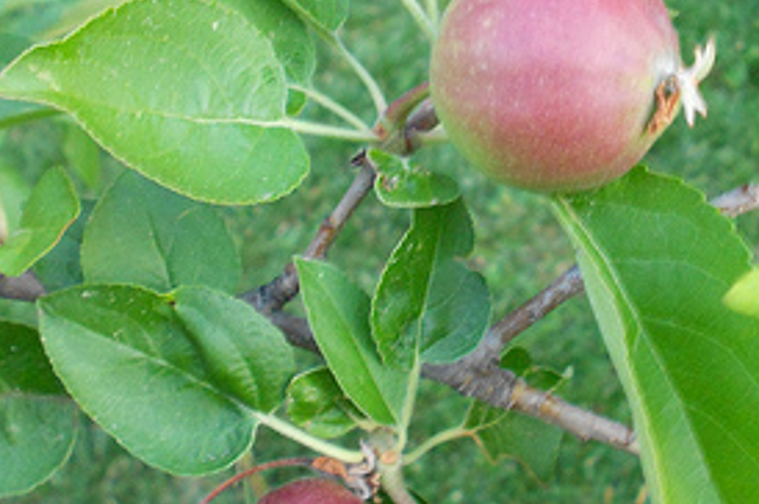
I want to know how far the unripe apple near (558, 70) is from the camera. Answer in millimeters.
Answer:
256 mm
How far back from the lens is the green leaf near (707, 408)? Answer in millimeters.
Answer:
263 mm
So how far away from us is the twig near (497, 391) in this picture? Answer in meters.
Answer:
0.334 m
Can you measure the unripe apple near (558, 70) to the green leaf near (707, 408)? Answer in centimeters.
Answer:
5.6 cm
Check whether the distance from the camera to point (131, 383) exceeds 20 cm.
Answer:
yes
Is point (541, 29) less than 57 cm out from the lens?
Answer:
yes
